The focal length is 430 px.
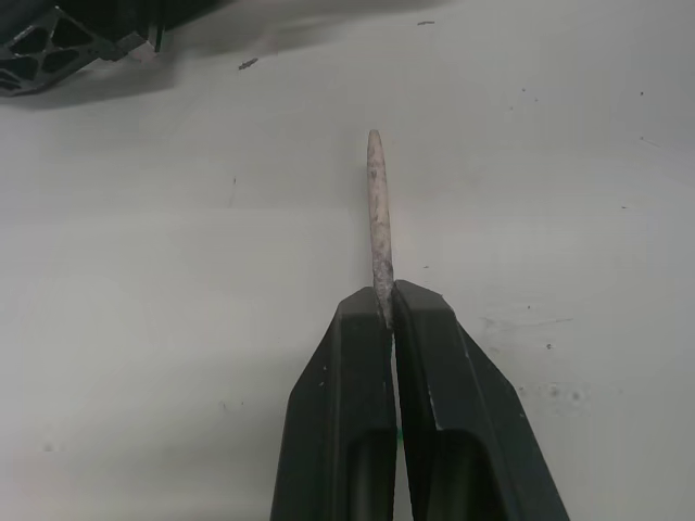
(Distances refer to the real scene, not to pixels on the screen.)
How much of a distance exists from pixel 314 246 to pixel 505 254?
0.048m

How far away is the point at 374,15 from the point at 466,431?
0.132 m

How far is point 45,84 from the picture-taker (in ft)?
0.455

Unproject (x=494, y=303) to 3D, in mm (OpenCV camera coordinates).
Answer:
(35, 11, 102)

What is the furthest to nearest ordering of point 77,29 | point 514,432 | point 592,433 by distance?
point 77,29, point 592,433, point 514,432

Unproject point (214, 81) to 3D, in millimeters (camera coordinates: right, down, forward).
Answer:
(-44, -58, 140)

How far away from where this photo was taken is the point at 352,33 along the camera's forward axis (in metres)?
0.139

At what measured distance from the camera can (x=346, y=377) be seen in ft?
0.211

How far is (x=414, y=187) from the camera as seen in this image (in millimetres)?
113

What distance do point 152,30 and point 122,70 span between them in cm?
2.2

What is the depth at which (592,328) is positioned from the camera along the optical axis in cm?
9.7

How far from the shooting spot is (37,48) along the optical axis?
0.119m

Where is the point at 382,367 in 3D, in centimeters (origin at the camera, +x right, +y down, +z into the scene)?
(0.5, 1.7, 6.6)

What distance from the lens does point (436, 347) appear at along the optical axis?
69mm

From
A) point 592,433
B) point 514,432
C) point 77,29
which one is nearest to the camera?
point 514,432

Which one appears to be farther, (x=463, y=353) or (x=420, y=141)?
(x=420, y=141)

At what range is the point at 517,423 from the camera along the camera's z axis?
6.1 centimetres

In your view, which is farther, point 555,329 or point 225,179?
point 225,179

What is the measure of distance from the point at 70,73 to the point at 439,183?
12.2cm

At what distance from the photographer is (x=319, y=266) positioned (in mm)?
108

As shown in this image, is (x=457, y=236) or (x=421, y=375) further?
(x=457, y=236)

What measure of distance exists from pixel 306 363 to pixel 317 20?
0.371 feet
